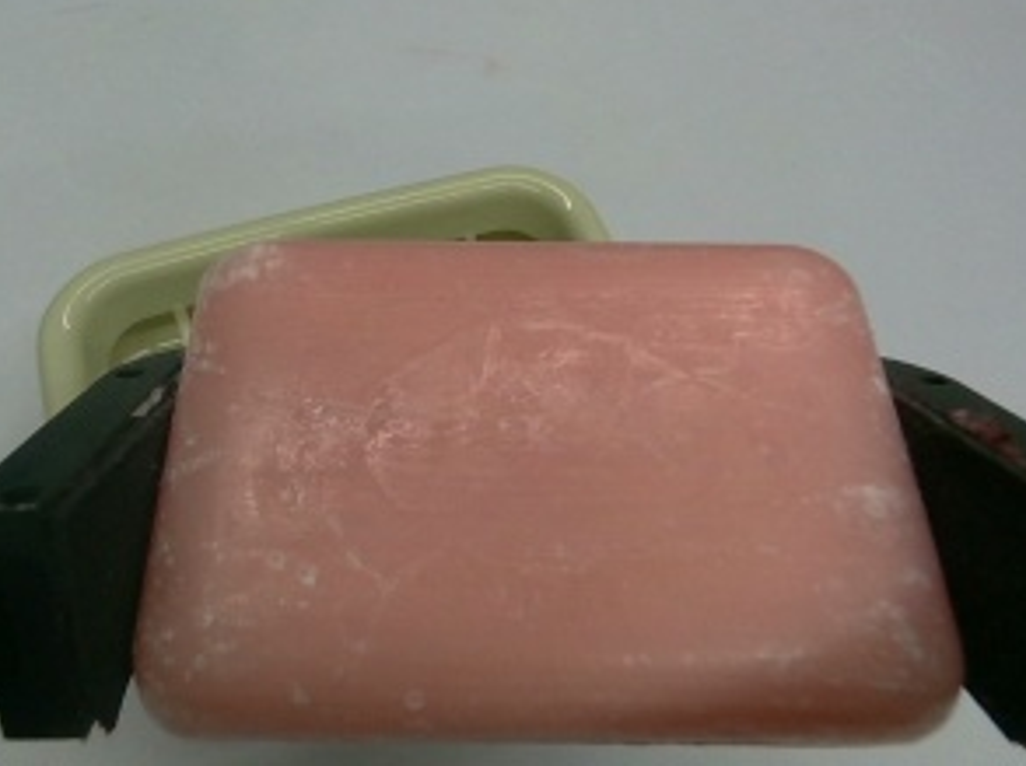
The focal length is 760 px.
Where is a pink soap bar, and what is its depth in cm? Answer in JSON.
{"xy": [541, 515], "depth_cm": 6.9}
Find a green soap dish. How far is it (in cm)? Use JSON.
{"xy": [117, 316], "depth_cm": 16.0}
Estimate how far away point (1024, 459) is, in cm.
6.9
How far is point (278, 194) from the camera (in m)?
0.21
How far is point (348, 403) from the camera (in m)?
0.07
